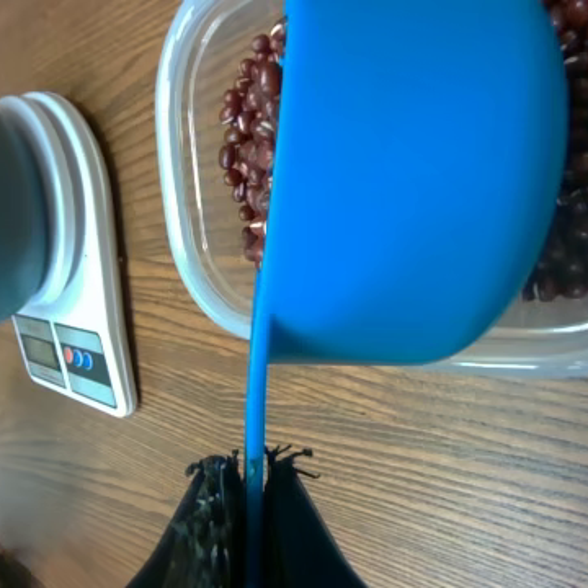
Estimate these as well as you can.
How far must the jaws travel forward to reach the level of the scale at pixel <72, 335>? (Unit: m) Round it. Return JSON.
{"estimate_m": 0.25}
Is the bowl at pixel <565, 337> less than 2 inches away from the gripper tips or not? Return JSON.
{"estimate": false}
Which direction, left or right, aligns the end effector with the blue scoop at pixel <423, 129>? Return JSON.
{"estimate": "right"}
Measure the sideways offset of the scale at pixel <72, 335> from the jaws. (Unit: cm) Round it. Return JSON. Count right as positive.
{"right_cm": -14}
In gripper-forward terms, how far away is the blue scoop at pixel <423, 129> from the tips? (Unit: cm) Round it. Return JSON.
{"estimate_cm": 2}
